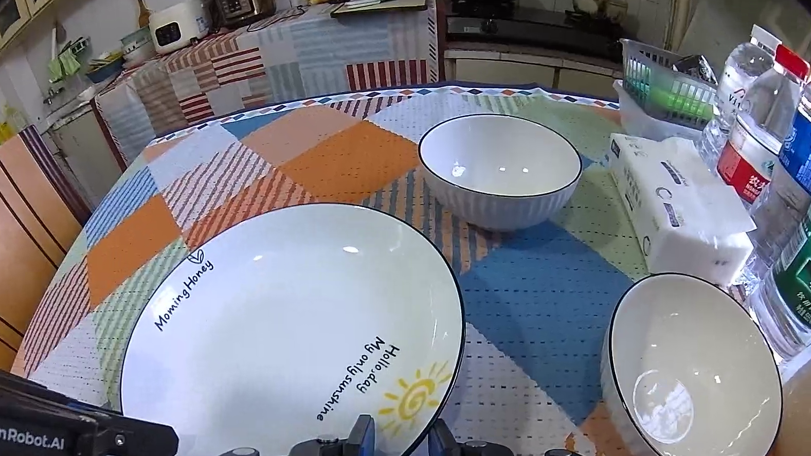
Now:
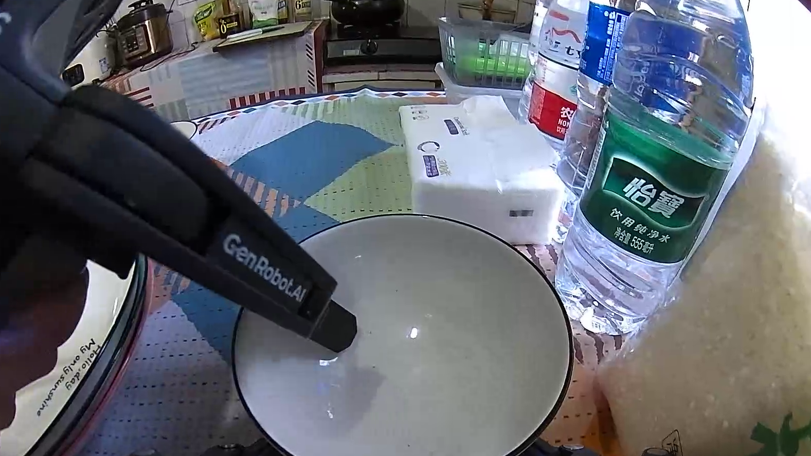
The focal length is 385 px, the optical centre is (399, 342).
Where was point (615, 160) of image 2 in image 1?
[809, 261]
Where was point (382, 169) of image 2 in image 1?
[596, 189]
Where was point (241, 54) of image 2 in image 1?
[359, 22]
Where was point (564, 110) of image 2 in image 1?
[753, 179]
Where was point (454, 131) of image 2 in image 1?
[676, 180]
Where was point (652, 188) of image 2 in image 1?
out of view
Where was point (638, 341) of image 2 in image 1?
[797, 383]
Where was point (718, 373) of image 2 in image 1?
out of view
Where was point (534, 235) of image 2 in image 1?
[723, 279]
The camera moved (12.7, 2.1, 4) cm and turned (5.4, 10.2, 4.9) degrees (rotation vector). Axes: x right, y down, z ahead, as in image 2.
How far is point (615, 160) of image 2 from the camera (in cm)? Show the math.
In image 1: (809, 261)
Lens distortion: too large to triangulate
Depth ≈ 13.0 cm
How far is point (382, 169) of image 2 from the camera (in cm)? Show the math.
In image 1: (596, 189)
Lens distortion: too large to triangulate
Depth ≈ 30.0 cm
